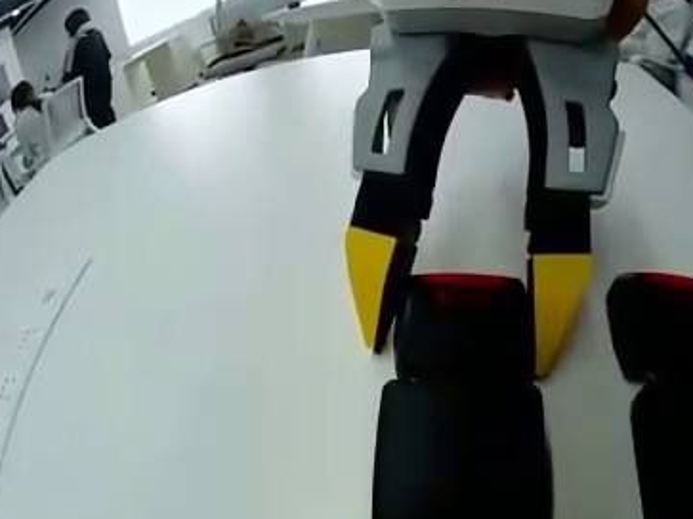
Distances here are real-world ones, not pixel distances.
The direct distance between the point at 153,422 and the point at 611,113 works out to 0.230 m.
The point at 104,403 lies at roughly 0.181 m from the camera.
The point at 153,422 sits 0.165 m from the camera.
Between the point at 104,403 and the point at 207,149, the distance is 0.272 m.
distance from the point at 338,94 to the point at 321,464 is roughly 0.387 m
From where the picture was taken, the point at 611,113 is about 0.119 m away.
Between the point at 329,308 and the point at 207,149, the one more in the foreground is the point at 329,308.
